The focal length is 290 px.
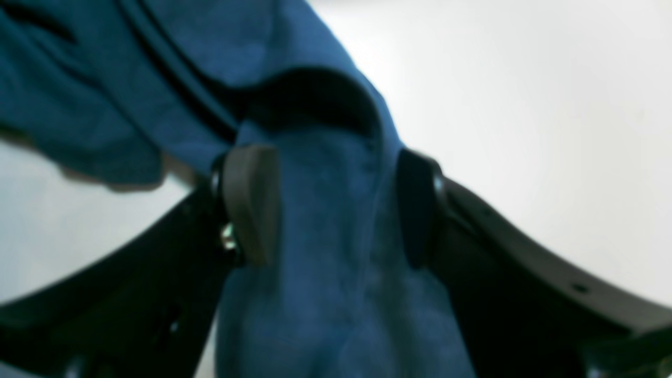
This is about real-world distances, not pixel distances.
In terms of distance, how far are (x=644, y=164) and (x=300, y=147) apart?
25.4 centimetres

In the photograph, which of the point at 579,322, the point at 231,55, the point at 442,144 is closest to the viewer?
the point at 579,322

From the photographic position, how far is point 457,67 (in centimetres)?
18.7

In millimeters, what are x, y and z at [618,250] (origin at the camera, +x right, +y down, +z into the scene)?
(205, 45, 207)

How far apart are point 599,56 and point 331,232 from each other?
23.0 centimetres

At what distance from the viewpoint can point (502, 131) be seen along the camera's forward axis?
7.56 inches

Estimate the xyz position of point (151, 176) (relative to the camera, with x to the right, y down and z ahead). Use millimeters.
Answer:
(-105, -7, 163)

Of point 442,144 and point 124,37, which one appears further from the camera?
point 442,144

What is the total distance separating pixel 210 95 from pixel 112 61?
0.142 feet

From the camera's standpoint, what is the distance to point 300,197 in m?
0.144

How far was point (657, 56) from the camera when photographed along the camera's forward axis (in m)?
0.210

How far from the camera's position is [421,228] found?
0.091 metres

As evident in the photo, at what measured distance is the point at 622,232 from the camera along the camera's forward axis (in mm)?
207

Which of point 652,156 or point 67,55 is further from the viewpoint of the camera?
point 652,156

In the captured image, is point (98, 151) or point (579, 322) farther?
point (98, 151)

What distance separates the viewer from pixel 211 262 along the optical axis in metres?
0.083

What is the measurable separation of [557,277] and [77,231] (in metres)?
0.221

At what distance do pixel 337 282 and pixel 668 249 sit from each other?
0.260 meters

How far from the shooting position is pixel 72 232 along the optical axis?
0.164 m

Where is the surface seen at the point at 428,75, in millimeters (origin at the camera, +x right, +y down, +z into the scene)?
(58, -73, 184)

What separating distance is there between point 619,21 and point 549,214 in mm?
151

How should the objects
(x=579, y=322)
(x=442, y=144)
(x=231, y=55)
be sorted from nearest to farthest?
(x=579, y=322), (x=231, y=55), (x=442, y=144)

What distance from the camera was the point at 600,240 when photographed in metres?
0.204
